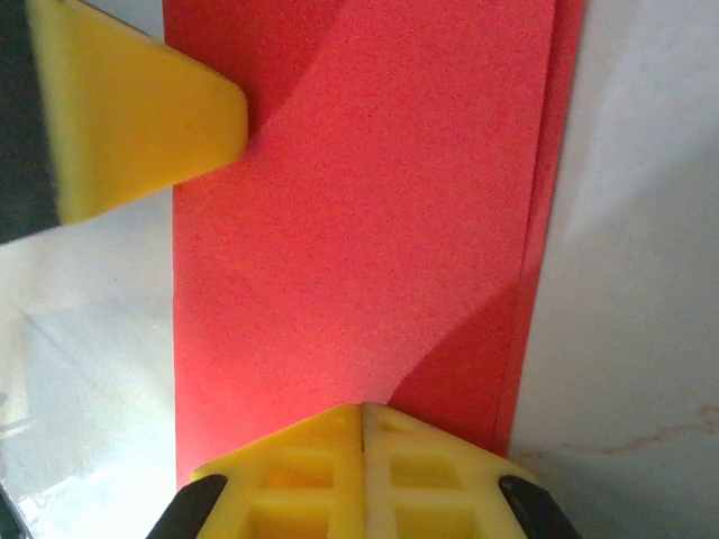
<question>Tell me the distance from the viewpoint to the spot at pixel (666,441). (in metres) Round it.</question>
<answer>Approx. 0.06 metres.</answer>
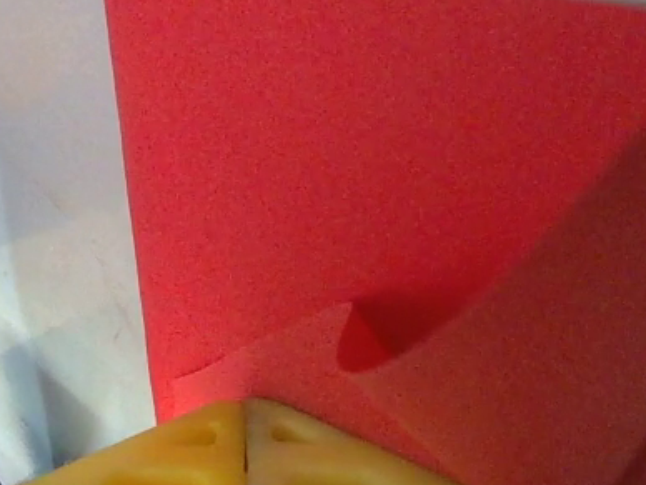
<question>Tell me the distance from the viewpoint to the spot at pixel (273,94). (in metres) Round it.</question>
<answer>Approx. 0.07 metres.</answer>
